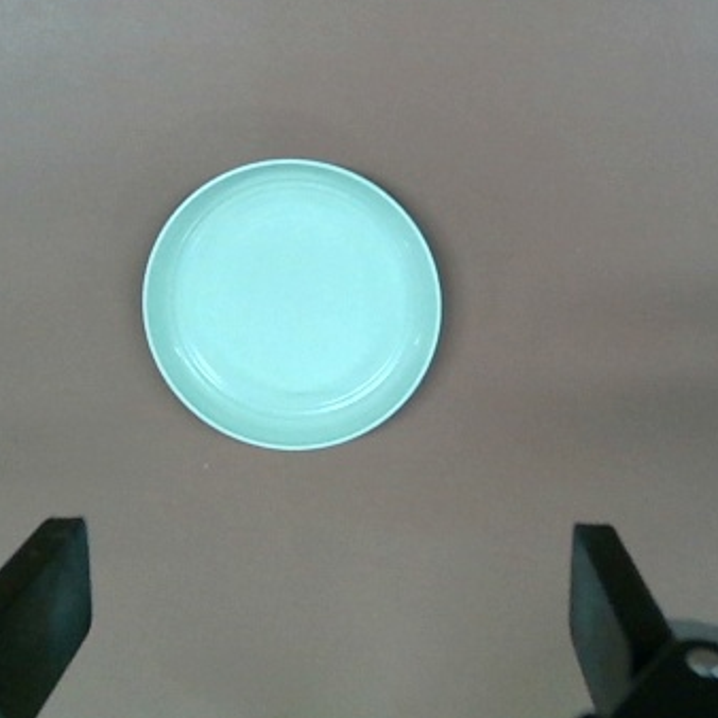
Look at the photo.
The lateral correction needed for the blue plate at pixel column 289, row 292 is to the left.
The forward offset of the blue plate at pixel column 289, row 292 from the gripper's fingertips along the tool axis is 15.8 inches.
